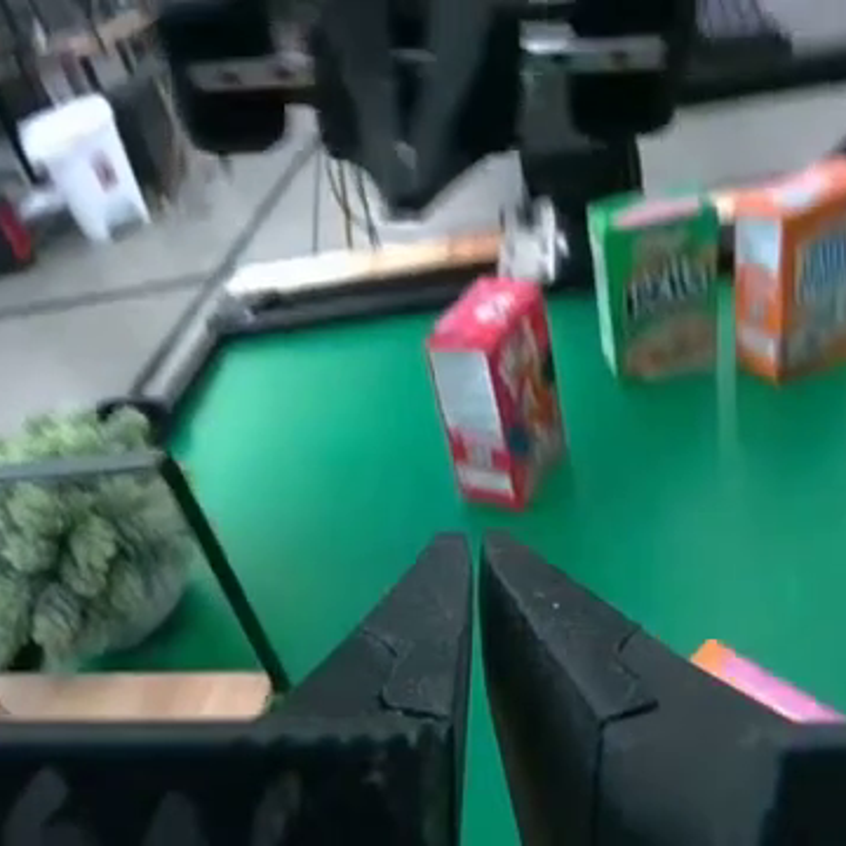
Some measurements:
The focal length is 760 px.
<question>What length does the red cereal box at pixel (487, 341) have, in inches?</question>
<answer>Looks like 5.4 in.</answer>
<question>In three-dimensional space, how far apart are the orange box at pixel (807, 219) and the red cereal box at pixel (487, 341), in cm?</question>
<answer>Looks like 21.2 cm.</answer>
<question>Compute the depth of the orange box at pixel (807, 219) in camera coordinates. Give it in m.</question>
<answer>The orange box at pixel (807, 219) sits about 0.447 m away.</answer>
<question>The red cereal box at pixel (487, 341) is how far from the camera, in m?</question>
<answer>Looks like 0.407 m.</answer>
